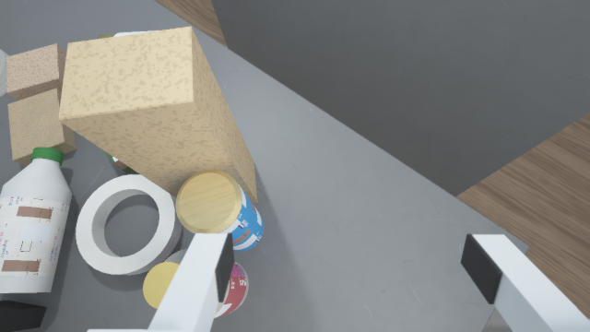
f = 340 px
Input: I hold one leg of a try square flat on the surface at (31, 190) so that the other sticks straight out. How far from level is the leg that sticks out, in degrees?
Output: 61 deg
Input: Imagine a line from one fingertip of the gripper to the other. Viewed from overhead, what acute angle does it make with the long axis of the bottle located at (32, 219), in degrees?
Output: 89 deg
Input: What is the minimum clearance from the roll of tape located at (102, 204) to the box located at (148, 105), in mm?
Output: 16 millimeters
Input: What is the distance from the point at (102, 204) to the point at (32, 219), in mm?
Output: 64 millimeters
